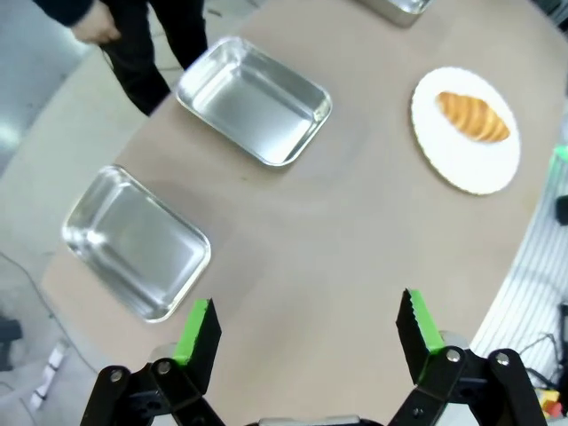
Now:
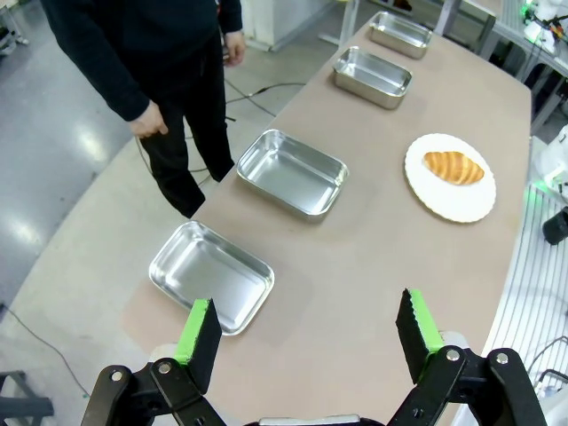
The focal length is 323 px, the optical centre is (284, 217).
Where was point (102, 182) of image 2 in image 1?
[70, 85]
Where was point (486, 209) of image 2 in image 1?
[504, 180]
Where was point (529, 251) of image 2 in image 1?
[535, 228]
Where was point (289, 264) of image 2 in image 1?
[239, 225]
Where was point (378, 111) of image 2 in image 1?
[386, 26]
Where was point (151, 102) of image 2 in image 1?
[97, 2]
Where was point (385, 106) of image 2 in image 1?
[396, 21]
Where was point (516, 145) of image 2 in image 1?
[548, 105]
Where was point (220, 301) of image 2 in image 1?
[149, 268]
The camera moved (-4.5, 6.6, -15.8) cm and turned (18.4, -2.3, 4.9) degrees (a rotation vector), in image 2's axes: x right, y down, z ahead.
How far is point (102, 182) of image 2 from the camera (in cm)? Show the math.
Same point in image 1: (70, 85)
Lens distortion: too large to triangulate
Estimated depth ≈ 167.7 cm
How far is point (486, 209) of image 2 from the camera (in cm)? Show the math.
Same point in image 1: (504, 180)
Lens distortion: too large to triangulate
Estimated depth ≈ 58.7 cm
